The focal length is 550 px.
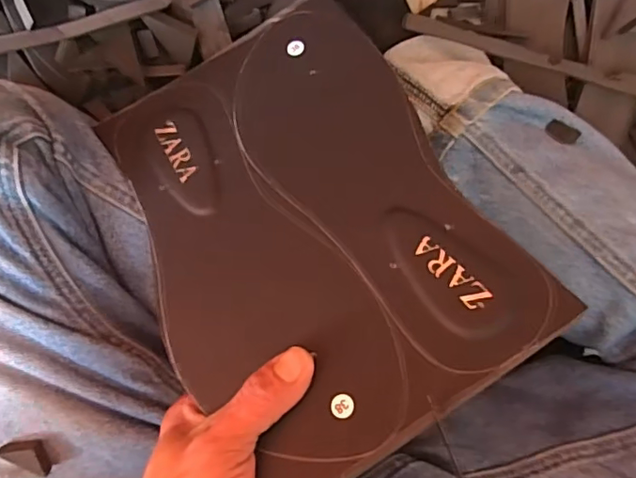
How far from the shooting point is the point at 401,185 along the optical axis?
298 mm

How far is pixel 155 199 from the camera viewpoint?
315mm

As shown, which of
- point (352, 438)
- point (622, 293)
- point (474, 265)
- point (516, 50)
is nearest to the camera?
point (352, 438)

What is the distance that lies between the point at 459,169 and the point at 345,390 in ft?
0.613

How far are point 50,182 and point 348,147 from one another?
166 mm

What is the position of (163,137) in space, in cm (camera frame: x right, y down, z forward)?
(-9.4, -6.1, 33.1)

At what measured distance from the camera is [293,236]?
0.968ft

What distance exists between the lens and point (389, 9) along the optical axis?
1.212 ft

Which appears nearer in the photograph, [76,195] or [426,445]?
[76,195]

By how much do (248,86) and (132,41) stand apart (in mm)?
95

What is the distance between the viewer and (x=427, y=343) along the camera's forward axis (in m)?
0.259

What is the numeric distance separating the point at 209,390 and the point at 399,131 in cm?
17.3

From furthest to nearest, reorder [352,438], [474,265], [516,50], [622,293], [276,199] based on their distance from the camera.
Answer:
[516,50]
[622,293]
[276,199]
[474,265]
[352,438]

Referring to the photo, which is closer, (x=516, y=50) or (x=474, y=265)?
(x=474, y=265)

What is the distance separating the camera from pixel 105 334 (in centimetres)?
31.0

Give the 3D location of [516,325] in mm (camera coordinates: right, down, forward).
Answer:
(92, 40, 254)

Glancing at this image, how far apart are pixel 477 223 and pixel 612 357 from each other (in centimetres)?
16.4

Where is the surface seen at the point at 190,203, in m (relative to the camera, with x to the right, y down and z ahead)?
(-0.073, -0.020, 0.313)

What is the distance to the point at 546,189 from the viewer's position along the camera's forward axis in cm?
35.1

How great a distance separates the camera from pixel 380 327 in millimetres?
266

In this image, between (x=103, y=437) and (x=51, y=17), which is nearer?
(x=103, y=437)

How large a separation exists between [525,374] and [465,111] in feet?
0.638

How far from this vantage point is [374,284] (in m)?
0.276
